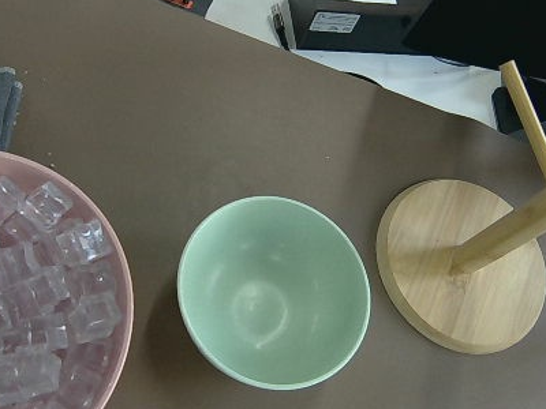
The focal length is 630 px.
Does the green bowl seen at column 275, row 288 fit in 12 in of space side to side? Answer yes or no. yes
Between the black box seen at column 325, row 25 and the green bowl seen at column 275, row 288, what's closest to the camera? the green bowl
